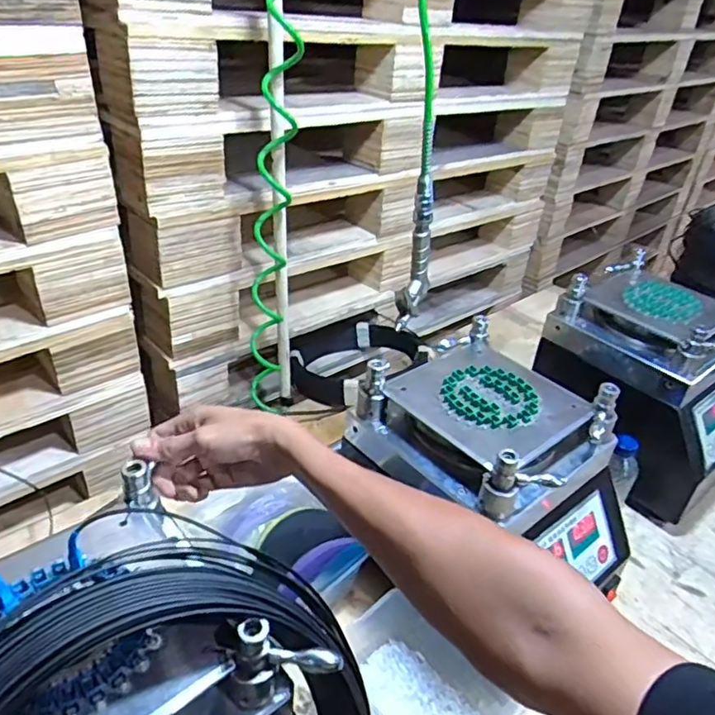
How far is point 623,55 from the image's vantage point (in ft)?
5.49

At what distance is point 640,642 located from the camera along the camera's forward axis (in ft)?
0.99

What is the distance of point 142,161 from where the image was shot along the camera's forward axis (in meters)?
0.78

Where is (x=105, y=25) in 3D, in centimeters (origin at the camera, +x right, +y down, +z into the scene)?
(-31.0, -40.8, 72.4)

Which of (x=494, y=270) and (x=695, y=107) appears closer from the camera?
(x=494, y=270)

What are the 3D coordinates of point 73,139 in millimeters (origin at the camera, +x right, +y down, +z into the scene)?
(-349, -269, 725)

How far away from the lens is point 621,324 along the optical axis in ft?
2.77

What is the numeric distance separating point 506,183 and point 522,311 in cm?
30.7

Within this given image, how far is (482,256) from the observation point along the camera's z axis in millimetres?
1497

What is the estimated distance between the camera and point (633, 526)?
2.861 ft

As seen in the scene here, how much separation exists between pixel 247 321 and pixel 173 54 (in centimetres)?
45.1

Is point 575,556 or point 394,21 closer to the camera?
point 575,556

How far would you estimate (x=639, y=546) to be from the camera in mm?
836

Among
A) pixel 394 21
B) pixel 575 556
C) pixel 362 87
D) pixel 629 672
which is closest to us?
pixel 629 672

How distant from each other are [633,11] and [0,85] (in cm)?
159.1

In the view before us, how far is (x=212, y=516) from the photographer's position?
671 mm

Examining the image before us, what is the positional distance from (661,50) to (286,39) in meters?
1.26

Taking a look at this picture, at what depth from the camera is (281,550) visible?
0.66 m

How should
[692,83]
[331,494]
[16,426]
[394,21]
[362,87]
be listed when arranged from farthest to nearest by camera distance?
1. [692,83]
2. [362,87]
3. [394,21]
4. [16,426]
5. [331,494]

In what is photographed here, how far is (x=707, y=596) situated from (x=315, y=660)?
25.12 inches

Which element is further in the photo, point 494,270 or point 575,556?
point 494,270

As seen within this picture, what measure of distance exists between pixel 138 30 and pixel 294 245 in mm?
427

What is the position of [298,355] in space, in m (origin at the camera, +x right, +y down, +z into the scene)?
(-0.113, -0.003, 1.128)
